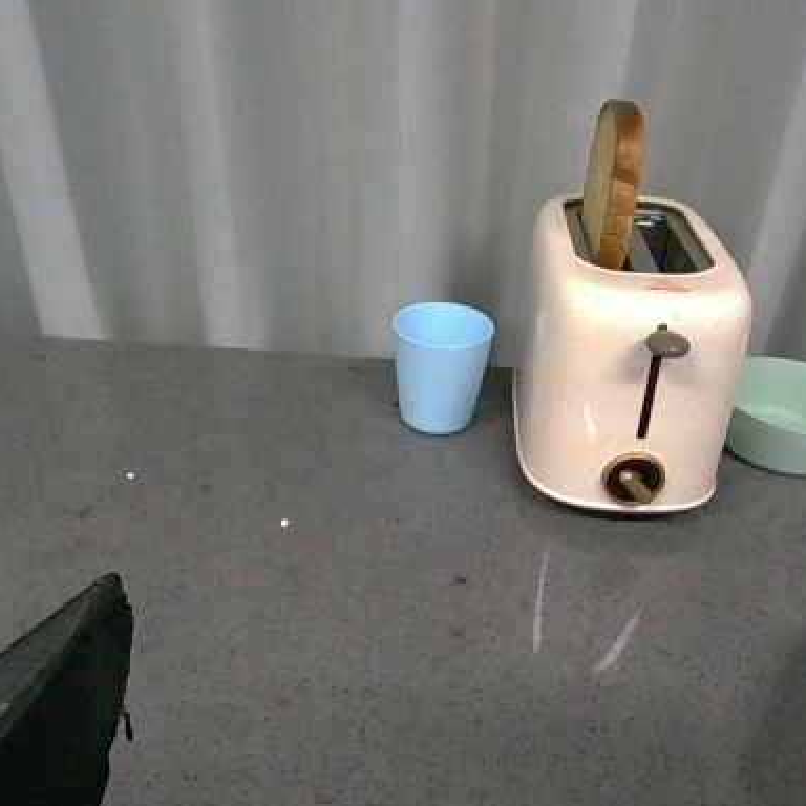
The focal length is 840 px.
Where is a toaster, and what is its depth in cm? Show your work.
Position in the image: (630, 366)
Edge pixels: (525, 340), (740, 369)
Size in the image = sqrt((740 - 525)^2 + (369 - 340)^2) = 217 px
Actual size: about 13.5 cm
Distance = focal length * actual size / size in the image = 840 * 13.5 / 217 = 52.3 cm
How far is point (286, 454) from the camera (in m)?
0.625
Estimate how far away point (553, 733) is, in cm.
41.8
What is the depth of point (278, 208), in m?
0.709
